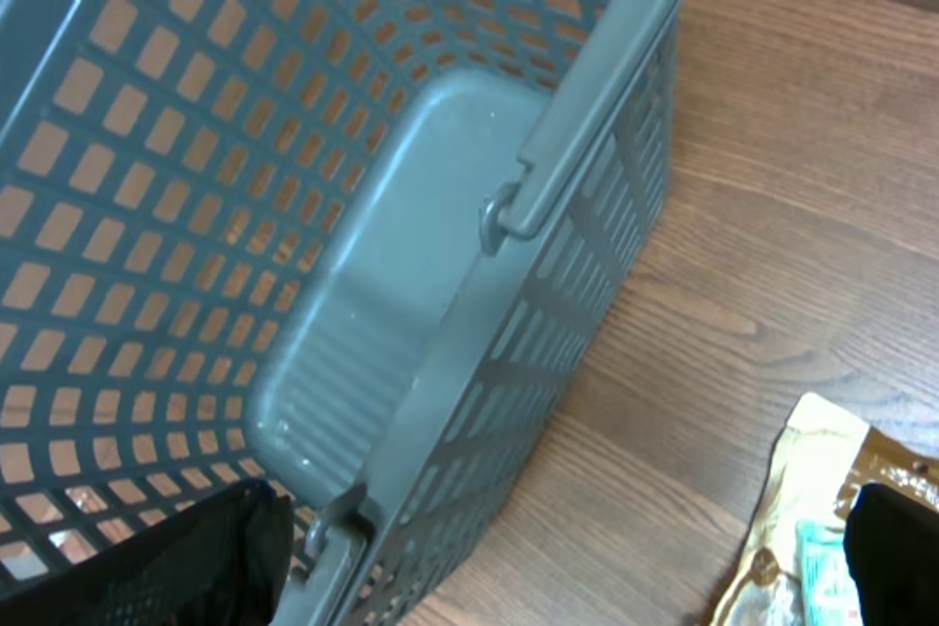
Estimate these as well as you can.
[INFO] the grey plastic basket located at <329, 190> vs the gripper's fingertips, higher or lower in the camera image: Higher
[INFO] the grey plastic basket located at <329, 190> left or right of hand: Left
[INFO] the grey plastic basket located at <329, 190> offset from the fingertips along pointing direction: 14.4 inches
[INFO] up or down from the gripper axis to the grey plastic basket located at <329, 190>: Down
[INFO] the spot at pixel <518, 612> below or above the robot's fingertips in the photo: Below
